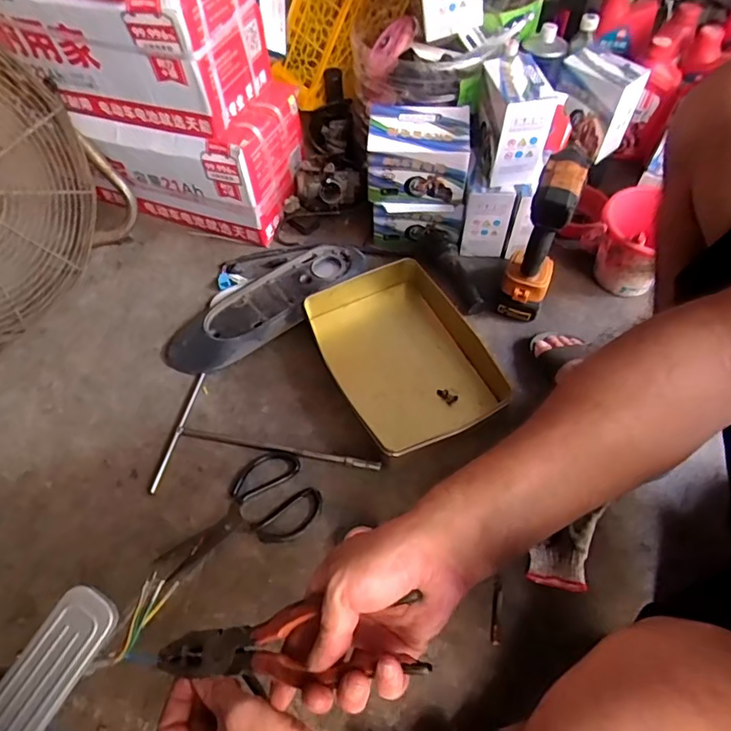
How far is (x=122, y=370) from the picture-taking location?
82.9 cm

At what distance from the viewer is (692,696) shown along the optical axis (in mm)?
186

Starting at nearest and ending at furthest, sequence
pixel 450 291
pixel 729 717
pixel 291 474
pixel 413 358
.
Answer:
1. pixel 729 717
2. pixel 291 474
3. pixel 413 358
4. pixel 450 291

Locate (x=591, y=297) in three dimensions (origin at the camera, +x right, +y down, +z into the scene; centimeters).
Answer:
(39.9, -12.0, 90.7)

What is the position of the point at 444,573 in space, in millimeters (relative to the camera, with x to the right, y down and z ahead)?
(48, 126, 311)

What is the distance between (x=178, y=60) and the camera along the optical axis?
0.740 m

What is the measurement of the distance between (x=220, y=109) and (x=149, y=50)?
0.390 ft

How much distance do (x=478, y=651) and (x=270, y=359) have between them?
49.8 cm

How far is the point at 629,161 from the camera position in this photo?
1145 mm

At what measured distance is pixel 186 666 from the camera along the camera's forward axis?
354 mm

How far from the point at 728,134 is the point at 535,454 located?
12.41 inches

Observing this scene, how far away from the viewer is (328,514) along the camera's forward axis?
69.2cm

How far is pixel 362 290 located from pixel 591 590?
55.7 cm

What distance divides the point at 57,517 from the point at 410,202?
2.348ft

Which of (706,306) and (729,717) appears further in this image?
(706,306)

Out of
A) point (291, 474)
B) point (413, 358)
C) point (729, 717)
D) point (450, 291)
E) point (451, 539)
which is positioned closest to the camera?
point (729, 717)

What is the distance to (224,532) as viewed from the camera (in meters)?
0.670

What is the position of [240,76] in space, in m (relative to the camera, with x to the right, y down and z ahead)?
(-0.206, -0.475, 0.842)

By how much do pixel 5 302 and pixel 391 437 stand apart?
23.29 inches

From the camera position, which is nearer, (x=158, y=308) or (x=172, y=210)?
(x=158, y=308)

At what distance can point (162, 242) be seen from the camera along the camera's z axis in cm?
100.3

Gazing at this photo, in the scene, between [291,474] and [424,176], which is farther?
[424,176]

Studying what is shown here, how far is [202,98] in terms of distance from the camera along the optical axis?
0.779 meters
